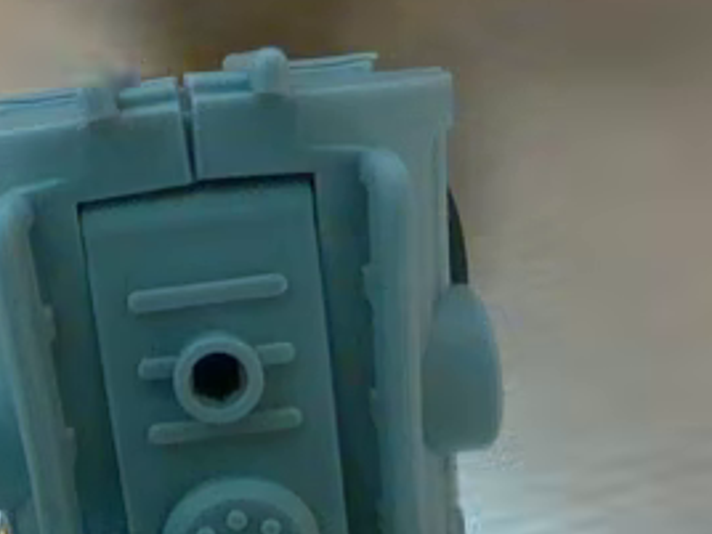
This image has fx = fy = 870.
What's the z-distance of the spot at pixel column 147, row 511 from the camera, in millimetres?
65
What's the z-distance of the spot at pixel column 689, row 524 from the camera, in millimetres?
207
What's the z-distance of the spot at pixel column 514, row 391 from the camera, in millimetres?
198
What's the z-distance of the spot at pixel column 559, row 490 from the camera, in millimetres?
204
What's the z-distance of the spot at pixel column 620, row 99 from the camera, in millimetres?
187
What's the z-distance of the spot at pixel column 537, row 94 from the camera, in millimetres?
185
